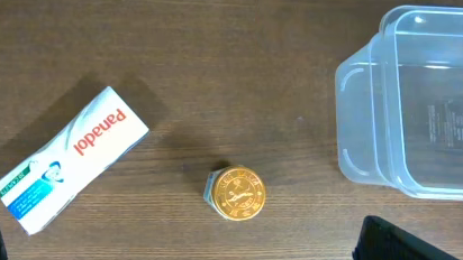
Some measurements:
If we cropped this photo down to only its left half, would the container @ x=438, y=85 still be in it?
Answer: no
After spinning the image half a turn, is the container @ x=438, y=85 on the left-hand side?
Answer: yes
